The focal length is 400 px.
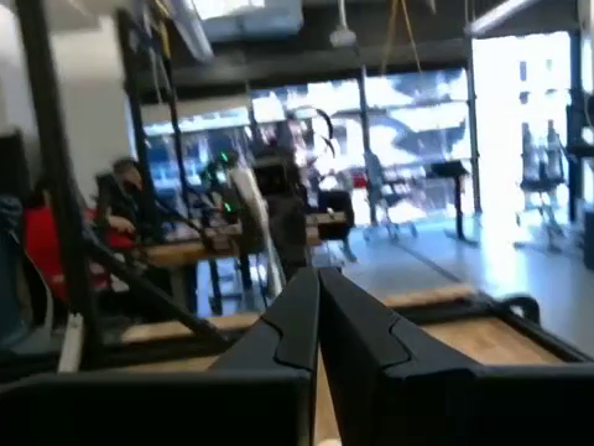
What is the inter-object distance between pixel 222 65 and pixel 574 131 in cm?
356.7

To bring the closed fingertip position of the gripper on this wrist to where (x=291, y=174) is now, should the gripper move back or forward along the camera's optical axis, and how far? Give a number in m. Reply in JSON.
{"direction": "forward", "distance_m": 0.394}

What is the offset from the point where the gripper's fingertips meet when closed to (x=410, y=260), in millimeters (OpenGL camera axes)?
(1022, -325, -3598)

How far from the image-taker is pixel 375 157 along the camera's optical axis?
15.066 ft

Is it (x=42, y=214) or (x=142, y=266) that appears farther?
(x=42, y=214)

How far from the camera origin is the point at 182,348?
69.9 cm

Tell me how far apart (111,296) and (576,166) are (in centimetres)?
430.5

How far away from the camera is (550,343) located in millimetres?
602

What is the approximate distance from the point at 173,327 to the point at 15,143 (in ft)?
10.741

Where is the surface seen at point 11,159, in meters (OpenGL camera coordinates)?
(-2.339, 0.522, -3.195)

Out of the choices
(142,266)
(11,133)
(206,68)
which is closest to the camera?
(142,266)

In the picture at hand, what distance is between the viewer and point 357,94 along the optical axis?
4477mm

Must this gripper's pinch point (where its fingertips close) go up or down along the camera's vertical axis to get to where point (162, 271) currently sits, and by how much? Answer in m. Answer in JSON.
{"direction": "down", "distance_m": 0.193}

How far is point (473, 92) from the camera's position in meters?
4.487

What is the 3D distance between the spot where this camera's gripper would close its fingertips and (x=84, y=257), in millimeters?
650

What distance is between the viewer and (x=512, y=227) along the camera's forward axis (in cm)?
437.3

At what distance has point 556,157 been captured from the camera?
13.933 feet

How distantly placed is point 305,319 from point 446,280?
331.9 centimetres

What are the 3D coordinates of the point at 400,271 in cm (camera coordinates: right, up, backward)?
(87.1, -41.2, -344.0)

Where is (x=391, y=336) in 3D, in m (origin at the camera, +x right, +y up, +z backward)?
(0.016, -0.019, -0.068)

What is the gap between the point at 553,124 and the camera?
4.374 m

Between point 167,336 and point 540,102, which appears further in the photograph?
point 540,102

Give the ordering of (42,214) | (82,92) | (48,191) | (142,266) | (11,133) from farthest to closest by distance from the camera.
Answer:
(82,92) > (11,133) > (42,214) > (142,266) > (48,191)

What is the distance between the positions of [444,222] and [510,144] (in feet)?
3.786

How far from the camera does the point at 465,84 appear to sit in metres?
4.502

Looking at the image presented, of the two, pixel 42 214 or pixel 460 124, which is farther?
pixel 460 124

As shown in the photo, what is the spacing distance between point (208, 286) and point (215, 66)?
9.053 feet
